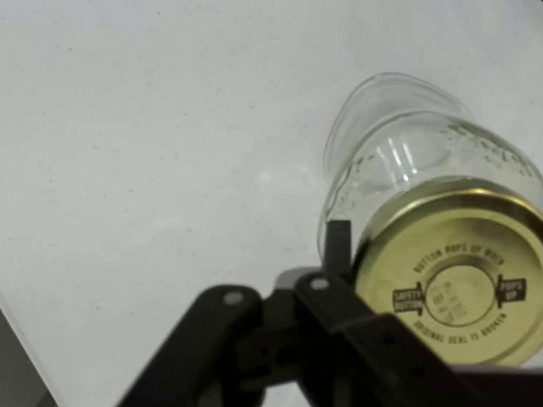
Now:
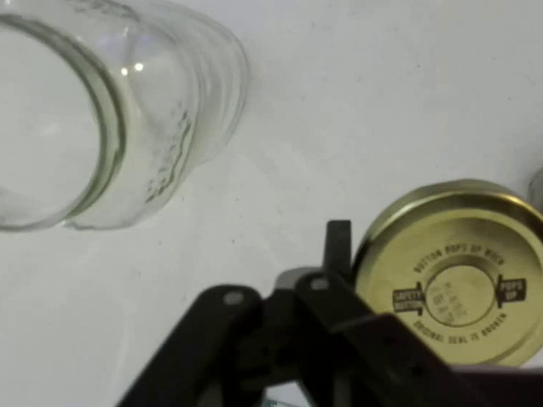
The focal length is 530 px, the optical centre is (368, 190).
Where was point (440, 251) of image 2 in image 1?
moved
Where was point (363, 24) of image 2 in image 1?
out of view
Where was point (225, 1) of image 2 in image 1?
[457, 75]
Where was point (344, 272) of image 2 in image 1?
on the gripper
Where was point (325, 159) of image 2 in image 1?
hidden
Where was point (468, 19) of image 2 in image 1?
out of view
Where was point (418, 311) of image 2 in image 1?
moved
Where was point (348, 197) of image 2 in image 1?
hidden
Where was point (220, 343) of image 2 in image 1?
on the gripper
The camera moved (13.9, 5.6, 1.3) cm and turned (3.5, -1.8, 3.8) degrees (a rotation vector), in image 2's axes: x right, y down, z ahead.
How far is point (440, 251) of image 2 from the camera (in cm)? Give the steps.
Match in image 1: it moved, so can't triangulate
Depth by eye ≈ 14.9 cm
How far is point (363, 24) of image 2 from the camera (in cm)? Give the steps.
Match in image 1: out of view, so can't triangulate
Depth by eye ≈ 30.9 cm
